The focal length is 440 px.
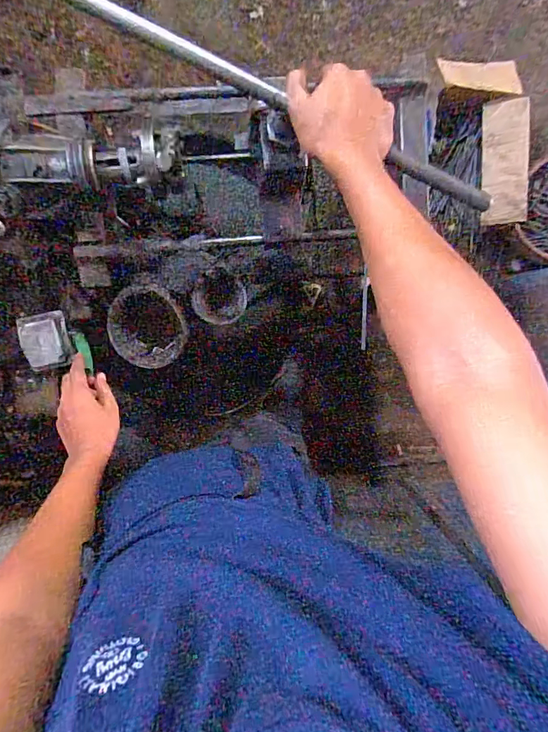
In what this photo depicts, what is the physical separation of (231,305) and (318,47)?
1.182 m

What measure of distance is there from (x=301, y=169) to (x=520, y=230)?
1015mm

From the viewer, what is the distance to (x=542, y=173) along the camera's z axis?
1.273m

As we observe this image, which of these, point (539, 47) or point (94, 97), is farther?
point (539, 47)

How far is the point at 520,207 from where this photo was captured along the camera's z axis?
1256 mm

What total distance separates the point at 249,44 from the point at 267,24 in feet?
0.259

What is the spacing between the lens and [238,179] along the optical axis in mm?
612

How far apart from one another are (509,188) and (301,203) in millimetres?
958

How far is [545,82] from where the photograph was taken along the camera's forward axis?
4.552 ft

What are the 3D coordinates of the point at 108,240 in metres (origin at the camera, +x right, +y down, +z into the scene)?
(-0.239, -0.181, 0.628)

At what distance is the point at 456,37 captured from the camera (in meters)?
1.424

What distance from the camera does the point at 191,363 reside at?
0.690 metres

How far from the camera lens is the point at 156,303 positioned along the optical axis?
667 millimetres

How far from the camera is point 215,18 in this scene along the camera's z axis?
1.251m

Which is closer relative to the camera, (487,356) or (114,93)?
(487,356)

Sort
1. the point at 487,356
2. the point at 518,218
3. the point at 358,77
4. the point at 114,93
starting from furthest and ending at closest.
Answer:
the point at 518,218, the point at 114,93, the point at 358,77, the point at 487,356

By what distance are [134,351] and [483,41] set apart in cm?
155.8

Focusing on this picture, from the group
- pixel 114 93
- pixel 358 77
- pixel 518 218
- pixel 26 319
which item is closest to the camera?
pixel 358 77

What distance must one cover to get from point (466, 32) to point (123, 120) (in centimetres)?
137.2

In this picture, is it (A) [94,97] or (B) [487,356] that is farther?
(A) [94,97]

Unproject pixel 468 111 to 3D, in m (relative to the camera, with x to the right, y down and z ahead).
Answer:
(0.567, -0.741, 1.269)

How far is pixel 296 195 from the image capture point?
0.603 metres

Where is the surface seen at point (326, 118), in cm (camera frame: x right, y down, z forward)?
(5.0, -23.3, 41.2)
